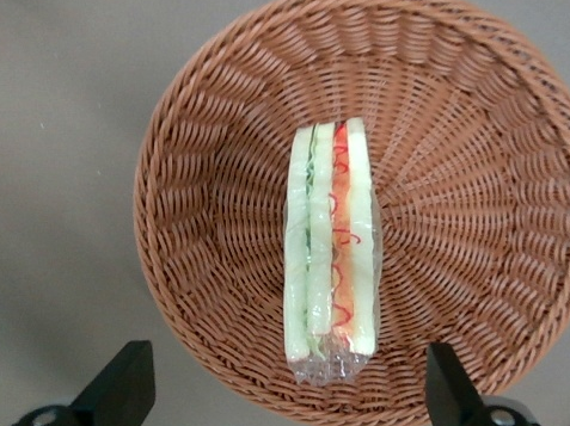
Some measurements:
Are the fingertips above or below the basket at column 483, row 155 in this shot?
below
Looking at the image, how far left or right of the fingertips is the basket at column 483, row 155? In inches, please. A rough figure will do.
right 5
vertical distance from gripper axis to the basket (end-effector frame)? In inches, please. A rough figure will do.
up 2
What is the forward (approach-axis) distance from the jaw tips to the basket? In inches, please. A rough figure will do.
7
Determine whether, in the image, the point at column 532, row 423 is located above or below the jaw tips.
below
